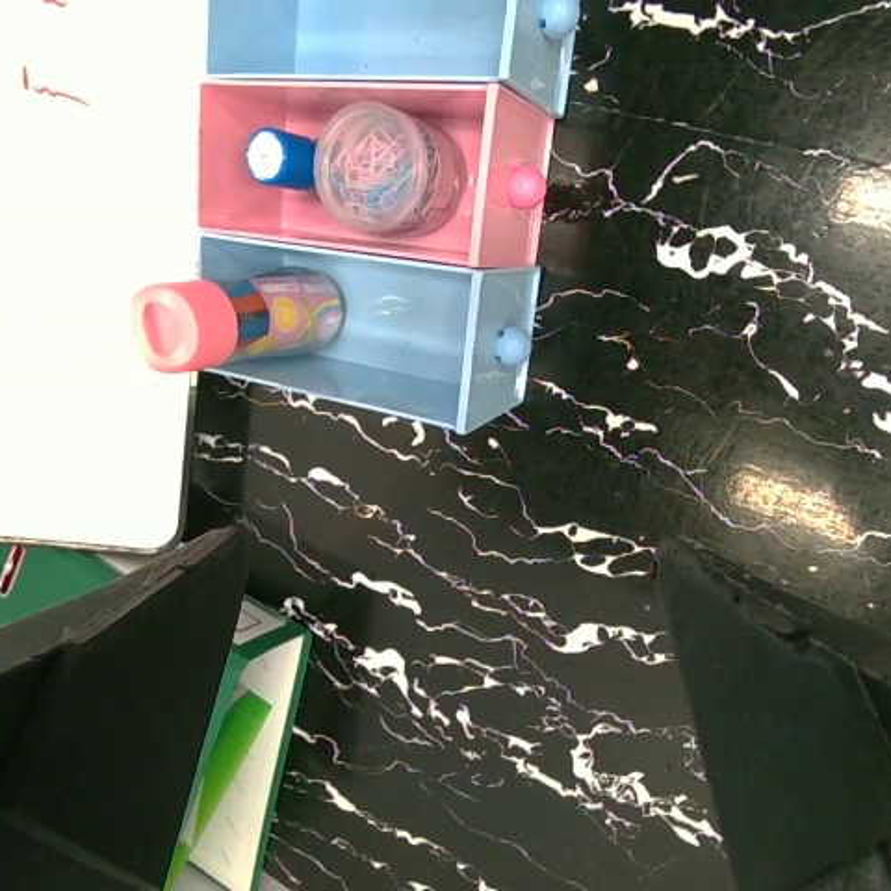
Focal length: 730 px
Direction check: does moving the pink rectangular plastic bin at [500, 130] to the pink-capped cylinder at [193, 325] mean going left or right in the image?
1: left
2: right
=> 1
Toward the pink rectangular plastic bin at [500, 130], does the pink-capped cylinder need to move up or down in the image?
1: up
2: down
=> 1
After a forward step of 10cm, would the gripper's fingertips sit short of the pink-capped cylinder?
1: Yes
2: No
=> 1
